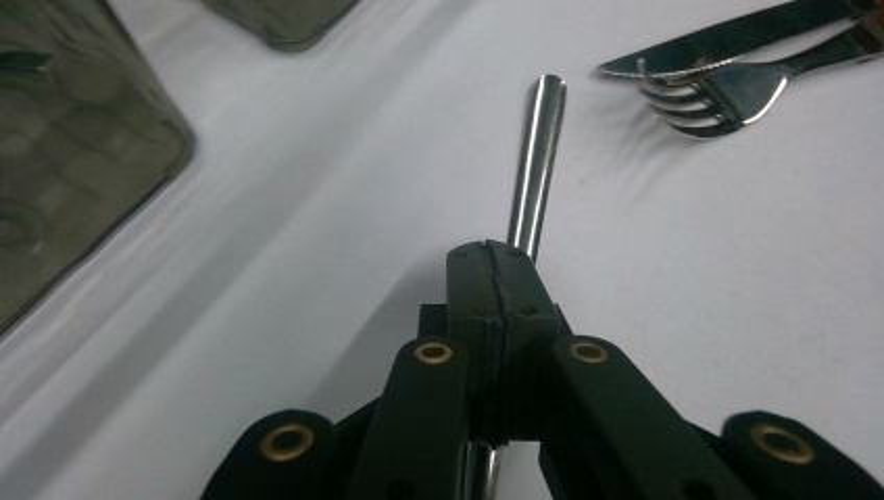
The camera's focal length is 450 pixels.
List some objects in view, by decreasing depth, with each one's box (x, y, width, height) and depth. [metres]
serrated table knife: [598, 0, 286, 79], 0.145 m
metal fork: [640, 10, 244, 128], 0.138 m
gray translucent plastic container: [0, 0, 194, 333], 0.091 m

